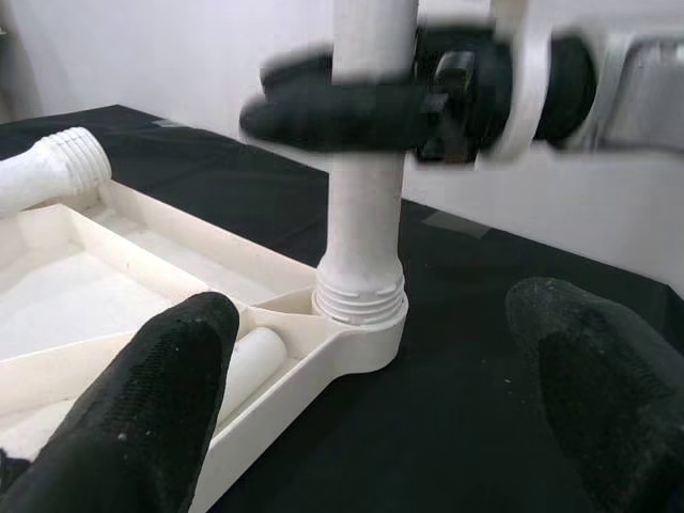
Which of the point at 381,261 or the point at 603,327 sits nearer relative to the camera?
the point at 603,327

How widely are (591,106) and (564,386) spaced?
0.13 metres

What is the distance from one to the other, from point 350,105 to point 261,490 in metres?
0.17

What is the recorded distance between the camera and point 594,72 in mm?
159

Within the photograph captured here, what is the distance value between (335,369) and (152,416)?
7.72 inches

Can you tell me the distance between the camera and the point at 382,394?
9.95 inches

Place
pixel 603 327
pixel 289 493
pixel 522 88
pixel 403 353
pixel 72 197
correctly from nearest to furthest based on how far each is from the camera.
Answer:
pixel 603 327 → pixel 522 88 → pixel 289 493 → pixel 403 353 → pixel 72 197

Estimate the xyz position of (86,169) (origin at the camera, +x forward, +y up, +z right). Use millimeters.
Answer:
(367, 73, -220)

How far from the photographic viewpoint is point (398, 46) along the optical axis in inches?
6.71

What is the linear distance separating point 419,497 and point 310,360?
8.2 cm

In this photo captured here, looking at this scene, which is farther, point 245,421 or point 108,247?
point 108,247

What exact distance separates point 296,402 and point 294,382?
1.7 centimetres

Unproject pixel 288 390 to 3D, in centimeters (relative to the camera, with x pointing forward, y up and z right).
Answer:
(21.7, -6.7, -2.9)

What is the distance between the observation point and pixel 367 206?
22.0 centimetres

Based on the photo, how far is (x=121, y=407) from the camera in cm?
6.1

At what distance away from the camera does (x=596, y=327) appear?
73mm

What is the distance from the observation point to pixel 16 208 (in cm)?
33.3

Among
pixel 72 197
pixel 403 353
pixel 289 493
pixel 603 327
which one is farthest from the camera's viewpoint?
pixel 72 197

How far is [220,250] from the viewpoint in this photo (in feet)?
1.12

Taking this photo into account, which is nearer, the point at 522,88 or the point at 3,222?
the point at 522,88

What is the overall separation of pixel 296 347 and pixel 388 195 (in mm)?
105

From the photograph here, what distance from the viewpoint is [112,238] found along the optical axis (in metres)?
0.33

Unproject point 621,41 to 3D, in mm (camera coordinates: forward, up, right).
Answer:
(156, 77, 99)
